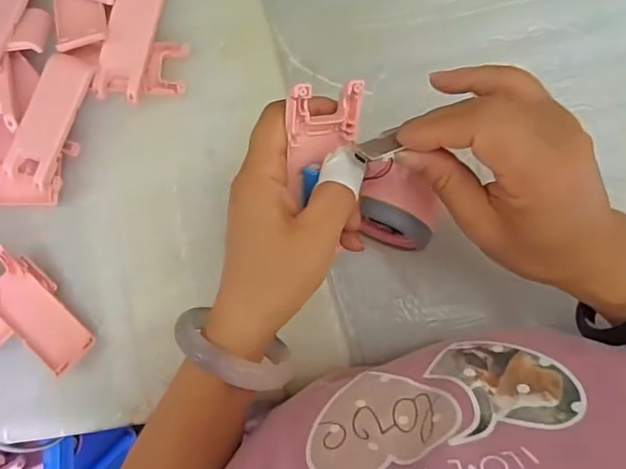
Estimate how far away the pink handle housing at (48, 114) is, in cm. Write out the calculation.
Edge pixels: (83, 60), (34, 184)
Physical span ≈ 10.1 cm
Span in the image = √((83 − 34)² + (184 − 60)²) = 133 px
Focal length ≈ 530 px
Depth = focal length × physical span / span in the image = 530 × 10.1 / 133 = 40.2 cm
